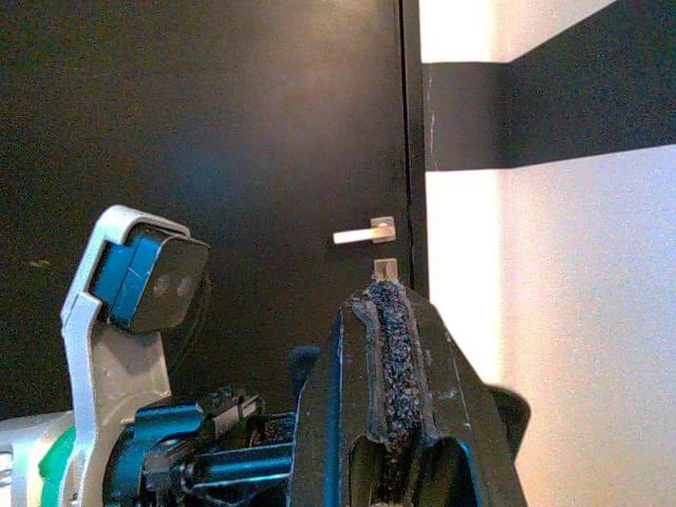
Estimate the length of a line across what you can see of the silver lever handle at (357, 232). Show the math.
Real span ≈ 13.0 cm
Endpoints: (332, 236), (394, 228)
Apparent span = sqrt((394 - 332)^2 + (236 - 228)^2) = 63 px
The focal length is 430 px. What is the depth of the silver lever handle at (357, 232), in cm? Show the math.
Depth = focal length * real span / apparent span = 430 * 13.0 / 63 = 88.7 cm
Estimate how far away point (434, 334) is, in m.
0.09
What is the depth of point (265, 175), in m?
0.85
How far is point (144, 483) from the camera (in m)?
0.13
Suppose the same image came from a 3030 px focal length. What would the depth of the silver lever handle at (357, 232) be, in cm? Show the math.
Depth = focal length * real span / apparent span = 3030 * 13.0 / 63 = 625.2 cm
